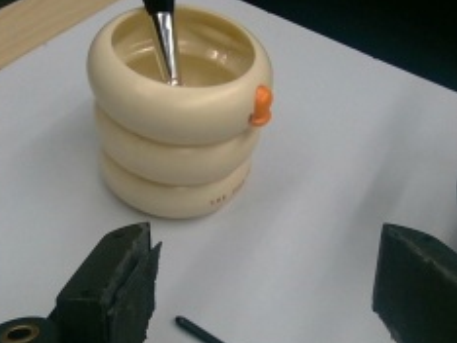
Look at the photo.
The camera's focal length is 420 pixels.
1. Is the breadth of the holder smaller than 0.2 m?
yes
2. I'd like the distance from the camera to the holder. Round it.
roughly 0.20 m
